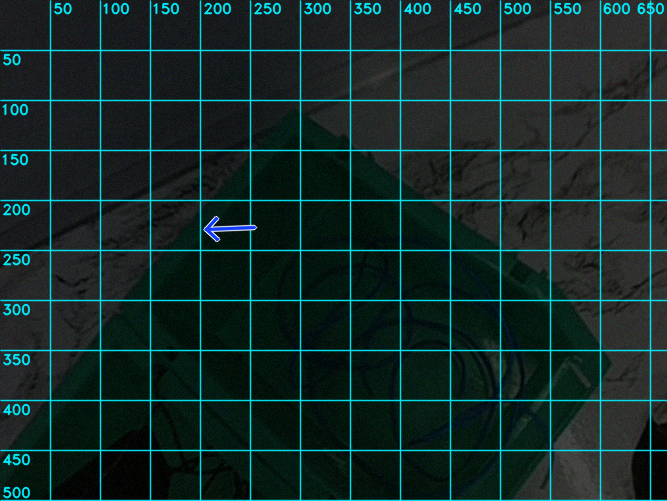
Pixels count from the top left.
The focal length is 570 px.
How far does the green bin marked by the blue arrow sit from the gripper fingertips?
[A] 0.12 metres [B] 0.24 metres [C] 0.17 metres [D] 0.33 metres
C
